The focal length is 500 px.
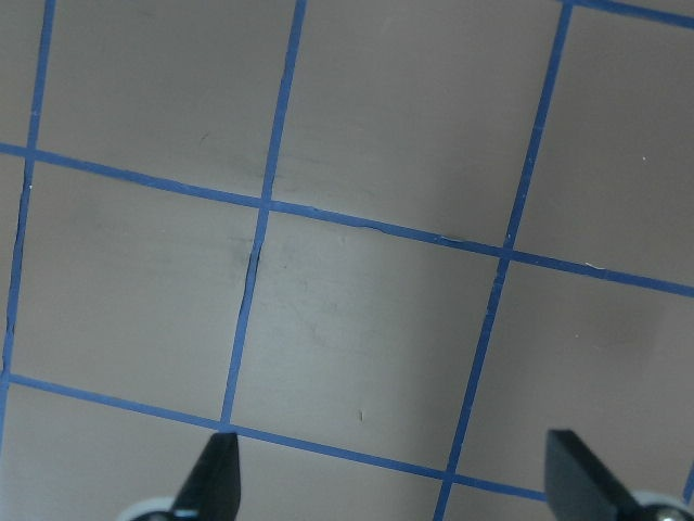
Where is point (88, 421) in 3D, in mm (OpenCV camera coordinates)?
(-281, 173, 533)

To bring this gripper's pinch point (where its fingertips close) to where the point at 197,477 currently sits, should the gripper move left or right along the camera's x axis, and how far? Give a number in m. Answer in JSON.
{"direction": "left", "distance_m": 0.049}

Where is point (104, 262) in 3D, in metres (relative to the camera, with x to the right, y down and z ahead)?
(-0.251, 0.003, 0.509)

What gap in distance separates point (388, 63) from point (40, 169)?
35.9 centimetres

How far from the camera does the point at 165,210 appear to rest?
1.636 ft

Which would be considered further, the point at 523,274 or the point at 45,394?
the point at 45,394

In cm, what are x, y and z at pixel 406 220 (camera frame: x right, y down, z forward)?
(5.3, -3.8, 48.8)

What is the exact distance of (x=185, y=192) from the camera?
19.50 inches

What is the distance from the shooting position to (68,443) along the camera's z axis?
0.538 metres

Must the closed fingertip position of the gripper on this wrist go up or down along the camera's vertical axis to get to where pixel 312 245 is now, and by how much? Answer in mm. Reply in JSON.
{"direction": "up", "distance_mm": 72}

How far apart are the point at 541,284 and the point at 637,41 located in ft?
0.781

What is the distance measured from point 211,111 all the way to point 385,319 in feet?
0.868

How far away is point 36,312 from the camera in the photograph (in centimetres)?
52.0

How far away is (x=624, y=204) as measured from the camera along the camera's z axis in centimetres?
47.6

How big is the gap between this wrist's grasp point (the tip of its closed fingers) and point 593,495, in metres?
0.063

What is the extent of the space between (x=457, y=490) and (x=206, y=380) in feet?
0.933

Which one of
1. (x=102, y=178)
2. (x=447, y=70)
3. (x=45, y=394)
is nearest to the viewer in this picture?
(x=447, y=70)

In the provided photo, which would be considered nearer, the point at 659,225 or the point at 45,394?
the point at 659,225

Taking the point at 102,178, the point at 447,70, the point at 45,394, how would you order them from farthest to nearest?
the point at 45,394 → the point at 102,178 → the point at 447,70

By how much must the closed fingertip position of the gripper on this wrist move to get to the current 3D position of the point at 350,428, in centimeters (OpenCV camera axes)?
(-1.3, 11.6, 35.8)

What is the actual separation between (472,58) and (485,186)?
119 millimetres

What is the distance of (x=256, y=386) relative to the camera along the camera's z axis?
51.8 cm

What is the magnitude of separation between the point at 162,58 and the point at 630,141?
17.71 inches

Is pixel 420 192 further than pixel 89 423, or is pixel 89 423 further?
pixel 89 423

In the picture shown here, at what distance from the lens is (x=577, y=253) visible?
1.587 feet

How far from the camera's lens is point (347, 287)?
50.0cm

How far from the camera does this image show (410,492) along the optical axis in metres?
0.525
